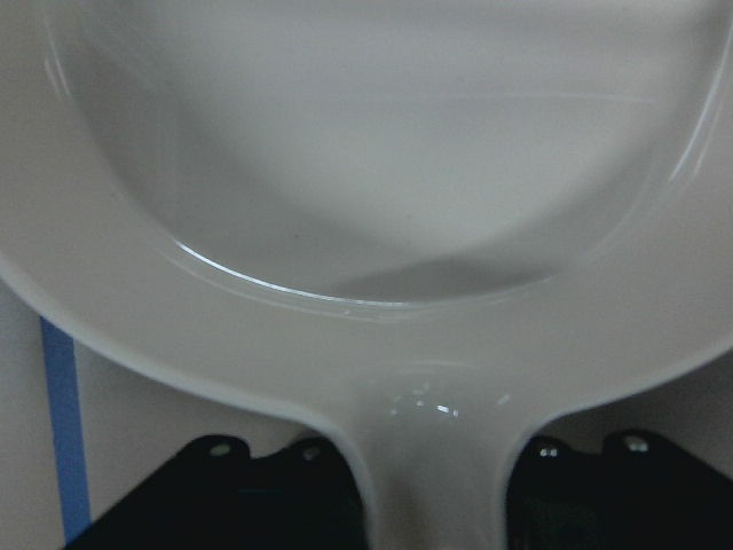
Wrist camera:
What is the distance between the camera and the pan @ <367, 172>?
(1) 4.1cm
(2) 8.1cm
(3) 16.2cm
(3) 16.2cm
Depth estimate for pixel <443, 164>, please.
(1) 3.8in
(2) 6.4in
(2) 6.4in
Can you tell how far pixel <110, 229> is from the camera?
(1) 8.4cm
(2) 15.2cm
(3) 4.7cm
(2) 15.2cm
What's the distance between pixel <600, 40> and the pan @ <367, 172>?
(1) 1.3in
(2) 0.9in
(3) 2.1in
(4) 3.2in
(4) 3.2in
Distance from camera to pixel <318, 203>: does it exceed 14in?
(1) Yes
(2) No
(2) No
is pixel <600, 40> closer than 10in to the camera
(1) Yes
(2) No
(1) Yes
